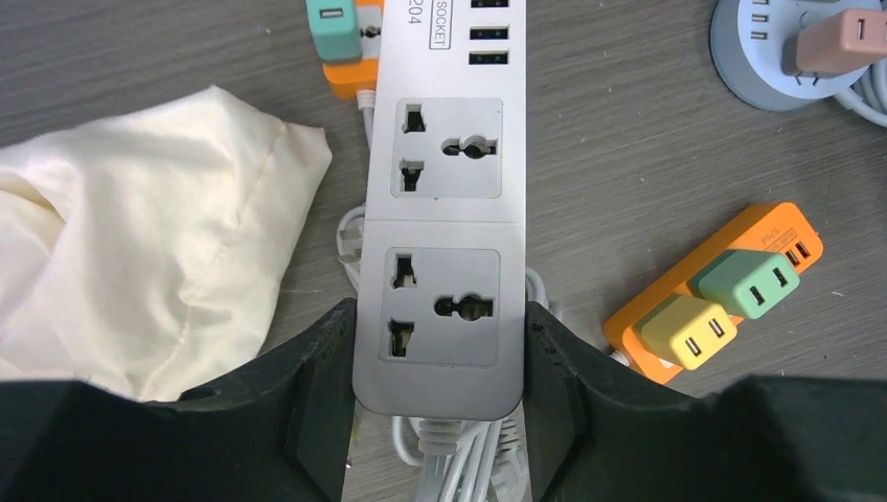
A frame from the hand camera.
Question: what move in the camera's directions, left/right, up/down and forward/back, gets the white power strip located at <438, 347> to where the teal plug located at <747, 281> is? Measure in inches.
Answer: right: 7.1 / up: 0.4 / forward: 5.5

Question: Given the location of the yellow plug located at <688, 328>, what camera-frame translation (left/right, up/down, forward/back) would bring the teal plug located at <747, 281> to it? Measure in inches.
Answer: left: 1.4 / down: 1.1 / back: 0.1

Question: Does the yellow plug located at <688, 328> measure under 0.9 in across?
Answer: Nope

